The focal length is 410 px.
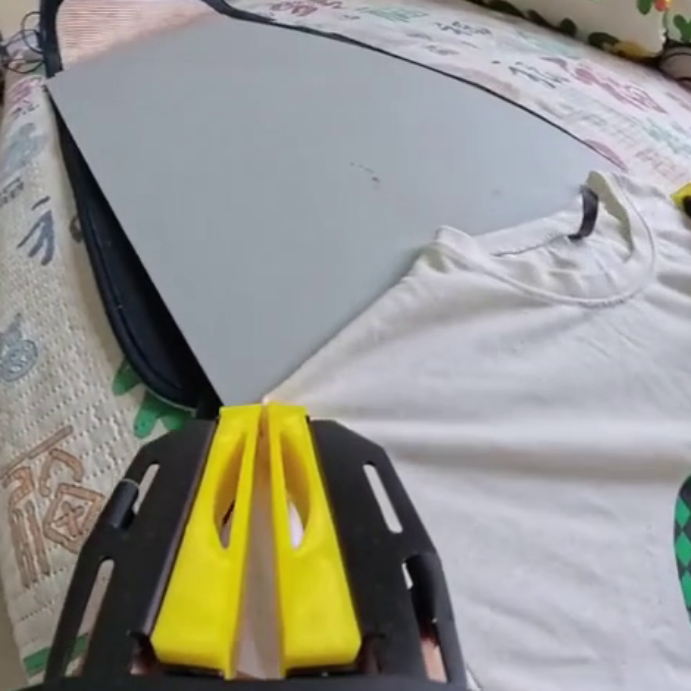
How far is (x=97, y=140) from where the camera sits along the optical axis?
354 mm

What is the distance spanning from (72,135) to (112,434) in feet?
1.28

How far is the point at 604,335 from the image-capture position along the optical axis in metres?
0.20

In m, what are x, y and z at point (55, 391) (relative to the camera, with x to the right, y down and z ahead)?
(-0.163, 0.023, 0.195)

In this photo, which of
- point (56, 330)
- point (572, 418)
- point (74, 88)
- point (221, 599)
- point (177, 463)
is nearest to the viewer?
point (221, 599)

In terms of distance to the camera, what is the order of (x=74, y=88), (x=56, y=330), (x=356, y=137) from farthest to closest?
(x=74, y=88) → (x=356, y=137) → (x=56, y=330)

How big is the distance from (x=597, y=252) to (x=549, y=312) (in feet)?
0.26

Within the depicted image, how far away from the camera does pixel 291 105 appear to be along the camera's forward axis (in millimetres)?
378

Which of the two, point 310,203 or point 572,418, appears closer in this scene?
point 572,418

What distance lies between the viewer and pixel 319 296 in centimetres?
21.5

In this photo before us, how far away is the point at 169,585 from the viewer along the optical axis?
61mm

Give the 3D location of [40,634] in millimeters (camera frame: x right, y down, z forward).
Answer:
(-136, 132, 123)

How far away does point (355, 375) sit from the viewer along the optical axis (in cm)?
17.8

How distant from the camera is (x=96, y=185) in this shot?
0.983 feet

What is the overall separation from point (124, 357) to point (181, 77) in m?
0.45

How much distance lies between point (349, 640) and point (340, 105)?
16.82 inches

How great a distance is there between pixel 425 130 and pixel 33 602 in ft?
1.43

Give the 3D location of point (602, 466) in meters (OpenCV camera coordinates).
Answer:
(0.115, 0.048, 0.161)

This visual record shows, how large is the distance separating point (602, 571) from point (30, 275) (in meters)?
0.39

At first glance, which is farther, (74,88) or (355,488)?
(74,88)

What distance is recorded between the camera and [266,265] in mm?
230

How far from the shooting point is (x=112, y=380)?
7.77 inches

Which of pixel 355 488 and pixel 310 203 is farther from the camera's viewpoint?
pixel 310 203
